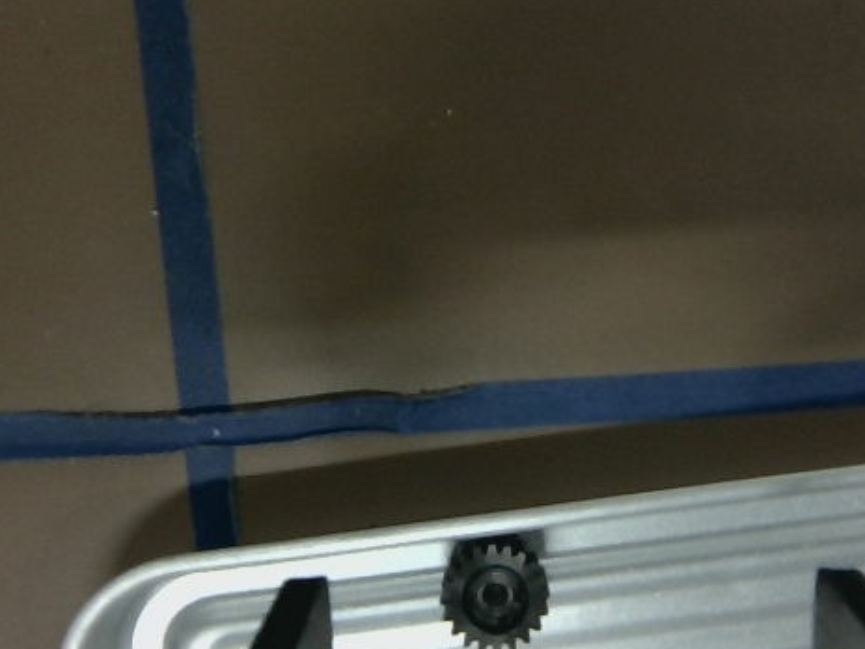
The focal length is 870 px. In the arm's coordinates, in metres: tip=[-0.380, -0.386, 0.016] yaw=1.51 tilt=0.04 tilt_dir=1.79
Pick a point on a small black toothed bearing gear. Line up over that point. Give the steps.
Small black toothed bearing gear: pixel (493, 586)
Spot straight below the gripper: (553, 542)
Offset right in the picture ~ -0.013 m
Offset up in the picture ~ -0.009 m
Picture right, in the arm's axes = (cos(yaw), sin(yaw)) = (cos(1.51), sin(1.51)) = (0.061, 0.998)
Picture up, in the arm's axes = (-sin(yaw), cos(yaw)) = (-0.998, 0.061)
Move = offset right * picture right + offset up * picture up = -0.013 * (0.061, 0.998) + (-0.009) * (-0.998, 0.061) = (0.008, -0.014) m
New position = tip + move = (-0.380, -0.386) + (0.008, -0.014) = (-0.372, -0.400) m
Distance to move = sqrt(0.008**2 + (-0.014)**2) = 0.016 m
Lined up to begin with (within 0.02 m)? 0.016 < 0.02, so yes
